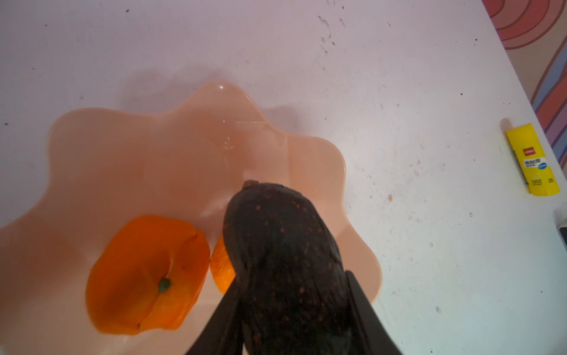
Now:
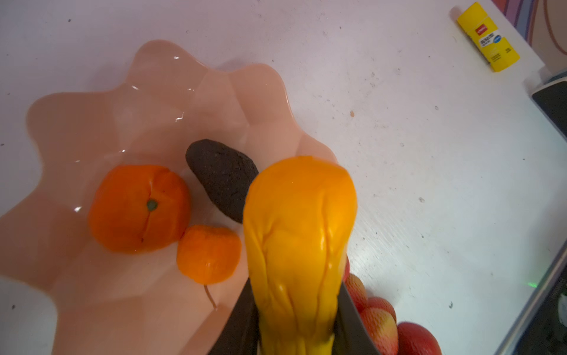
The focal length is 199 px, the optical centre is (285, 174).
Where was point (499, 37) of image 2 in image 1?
[544, 165]
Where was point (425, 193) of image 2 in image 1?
[443, 304]
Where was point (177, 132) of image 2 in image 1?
[210, 172]
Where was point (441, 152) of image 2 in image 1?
[466, 263]
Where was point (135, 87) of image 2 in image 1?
[183, 120]
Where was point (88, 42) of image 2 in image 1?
[141, 40]
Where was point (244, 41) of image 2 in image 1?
[302, 89]
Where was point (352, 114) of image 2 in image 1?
[390, 198]
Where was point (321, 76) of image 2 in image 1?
[369, 149]
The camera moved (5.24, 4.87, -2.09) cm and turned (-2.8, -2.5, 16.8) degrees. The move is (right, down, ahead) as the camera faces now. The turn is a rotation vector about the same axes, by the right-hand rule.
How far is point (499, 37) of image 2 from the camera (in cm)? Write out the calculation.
Same point in image 1: (544, 165)
Lens distortion: small, but non-square pixels can throw off triangulation
Estimated depth ≈ 27.9 cm
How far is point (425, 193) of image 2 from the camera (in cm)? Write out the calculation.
Same point in image 1: (443, 304)
Lens distortion: small, but non-square pixels can throw off triangulation
Estimated depth ≈ 25.8 cm
